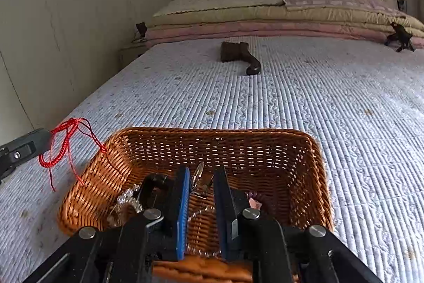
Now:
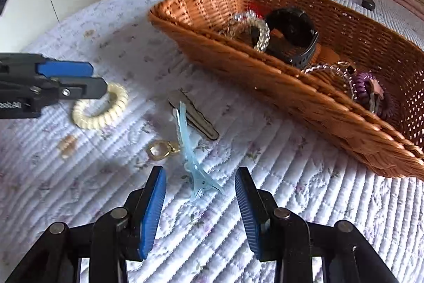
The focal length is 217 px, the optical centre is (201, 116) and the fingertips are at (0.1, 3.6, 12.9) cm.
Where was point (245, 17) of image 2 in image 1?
[125, 198]
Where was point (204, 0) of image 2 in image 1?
[94, 182]
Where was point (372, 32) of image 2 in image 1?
[242, 144]
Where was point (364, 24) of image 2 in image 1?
[232, 140]
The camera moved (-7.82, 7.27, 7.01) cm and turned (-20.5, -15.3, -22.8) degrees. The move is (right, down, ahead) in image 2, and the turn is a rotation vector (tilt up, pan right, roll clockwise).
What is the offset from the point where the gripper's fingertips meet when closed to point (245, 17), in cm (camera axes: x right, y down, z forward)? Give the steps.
Same point in image 1: (125, 198)
Lens distortion: too large to triangulate
Depth: about 18.8 cm
Right of the camera: about 4.2 cm
Down from the camera: about -9.4 cm
Offset = (right, down, depth) - fingertips = (4.2, -9.4, 18.8) - (0.1, 3.6, 12.9) = (4.1, -13.0, 5.9) cm
Between the fingers? no
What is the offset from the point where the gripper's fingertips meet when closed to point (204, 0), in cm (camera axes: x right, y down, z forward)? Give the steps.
Same point in image 1: (94, 182)
Lens distortion: too large to triangulate
Depth: about 22.0 cm
Right of the camera: about 0.4 cm
Down from the camera: about -13.1 cm
Offset = (right, down, depth) - fingertips = (0.4, -13.1, 22.0) - (0.1, 3.6, 12.9) = (0.3, -16.7, 9.1) cm
Between the fingers? no
